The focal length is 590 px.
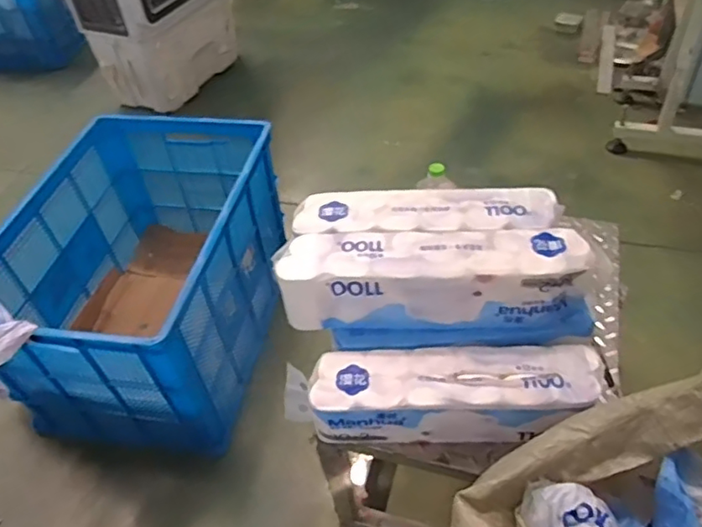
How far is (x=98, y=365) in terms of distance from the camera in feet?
4.161

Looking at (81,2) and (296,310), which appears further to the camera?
(81,2)

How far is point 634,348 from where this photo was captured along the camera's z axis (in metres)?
1.614

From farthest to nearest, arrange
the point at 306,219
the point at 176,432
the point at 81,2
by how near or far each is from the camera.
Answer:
the point at 81,2 > the point at 176,432 > the point at 306,219

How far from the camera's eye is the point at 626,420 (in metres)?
0.768

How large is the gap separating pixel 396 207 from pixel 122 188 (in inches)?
47.88

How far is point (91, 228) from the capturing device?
178.4cm

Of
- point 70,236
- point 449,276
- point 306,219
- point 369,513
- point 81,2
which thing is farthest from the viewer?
point 81,2

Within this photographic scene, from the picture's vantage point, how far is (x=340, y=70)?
8.850 feet

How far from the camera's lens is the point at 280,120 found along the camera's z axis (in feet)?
8.523

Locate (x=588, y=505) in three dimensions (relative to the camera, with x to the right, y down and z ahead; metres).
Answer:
(0.291, 0.296, 0.719)

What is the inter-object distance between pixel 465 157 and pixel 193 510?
1800mm

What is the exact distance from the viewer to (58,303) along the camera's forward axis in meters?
1.643

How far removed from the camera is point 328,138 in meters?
2.624

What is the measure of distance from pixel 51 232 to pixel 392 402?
115.9 cm

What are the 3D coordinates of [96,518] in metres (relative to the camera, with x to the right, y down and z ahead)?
(-0.633, 0.634, 1.473)

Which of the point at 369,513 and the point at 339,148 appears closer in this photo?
the point at 369,513

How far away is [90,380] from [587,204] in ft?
5.882

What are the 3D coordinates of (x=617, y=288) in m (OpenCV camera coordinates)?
(0.540, 0.050, 1.188)

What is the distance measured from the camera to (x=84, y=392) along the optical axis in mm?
1401

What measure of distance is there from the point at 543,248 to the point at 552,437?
0.290 meters

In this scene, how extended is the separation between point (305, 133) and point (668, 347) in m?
1.680

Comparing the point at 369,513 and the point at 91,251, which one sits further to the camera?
the point at 91,251
